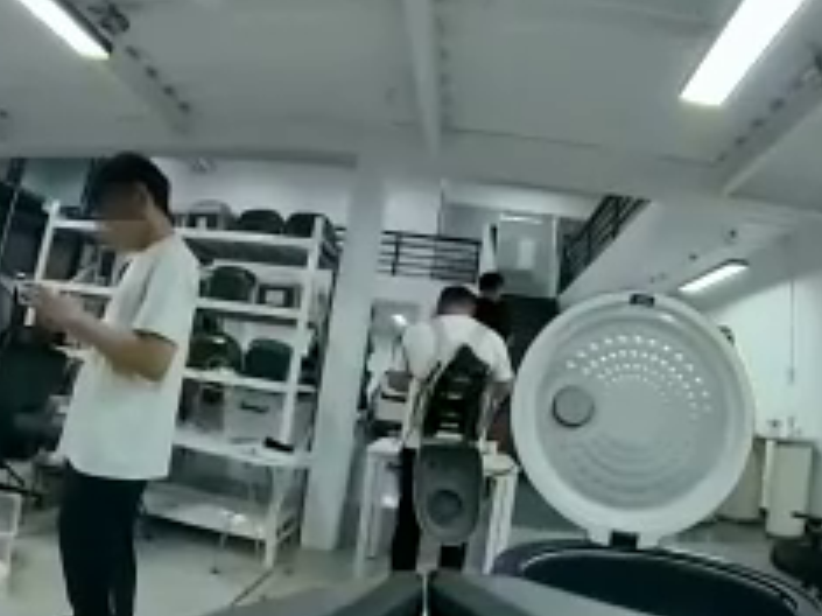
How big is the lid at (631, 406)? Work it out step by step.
Actual span ≈ 25.4 cm
Opposite edges: (631, 295), (631, 530)
Span in the image = 530 − 295 = 235 px
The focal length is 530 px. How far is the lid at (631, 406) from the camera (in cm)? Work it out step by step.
Depth = focal length × actual span / span in the image = 530 × 25.4 / 235 = 57.3 cm
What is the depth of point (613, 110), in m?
2.916
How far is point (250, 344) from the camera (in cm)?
293.7
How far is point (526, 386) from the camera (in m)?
0.557
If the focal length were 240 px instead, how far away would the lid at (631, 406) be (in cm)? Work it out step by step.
Depth = focal length × actual span / span in the image = 240 × 25.4 / 235 = 25.9 cm
